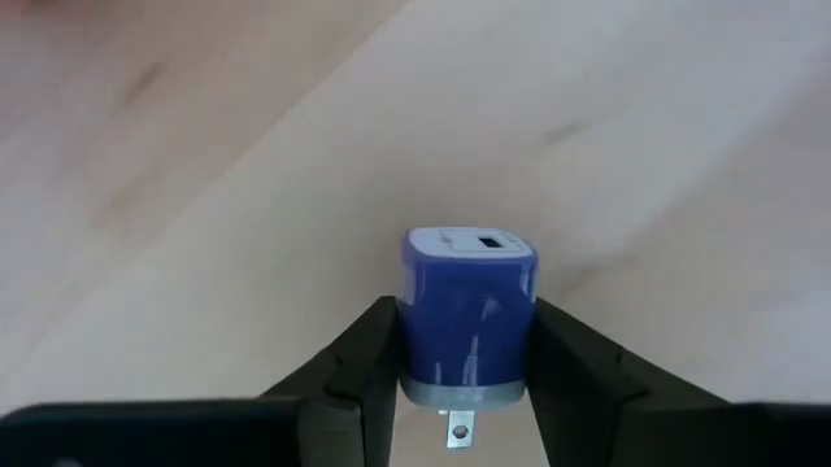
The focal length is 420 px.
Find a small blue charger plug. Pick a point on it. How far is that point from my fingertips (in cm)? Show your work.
Where the fingertips would meet: at (457, 311), depth ≈ 11.0 cm
Small blue charger plug: at (465, 302), depth ≈ 8.5 cm
Forward = object depth - fingertip depth = 8.5 - 11.0 = -2.5 cm
Right of the fingertips ≈ -0.1 cm
Down from the fingertips ≈ -0.6 cm
Distance = sqrt(forward^2 + right^2 + down^2) = sqrt((-2.5)^2 + (-0.1)^2 + (-0.6)^2) = 2.6 cm
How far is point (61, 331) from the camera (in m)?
0.119
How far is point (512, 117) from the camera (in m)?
0.115
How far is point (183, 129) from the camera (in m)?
0.113
